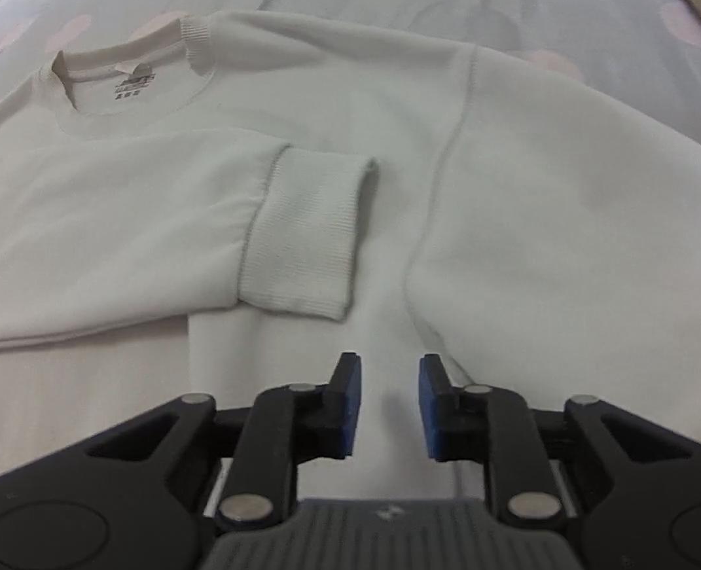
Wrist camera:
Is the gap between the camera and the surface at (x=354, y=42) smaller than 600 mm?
yep
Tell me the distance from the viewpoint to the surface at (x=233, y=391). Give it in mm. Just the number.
221
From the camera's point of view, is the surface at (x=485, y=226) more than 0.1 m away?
yep
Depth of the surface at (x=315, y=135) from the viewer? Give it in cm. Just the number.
29.0
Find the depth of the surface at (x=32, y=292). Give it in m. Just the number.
0.280
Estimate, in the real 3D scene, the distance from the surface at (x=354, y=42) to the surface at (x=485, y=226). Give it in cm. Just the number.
15.7
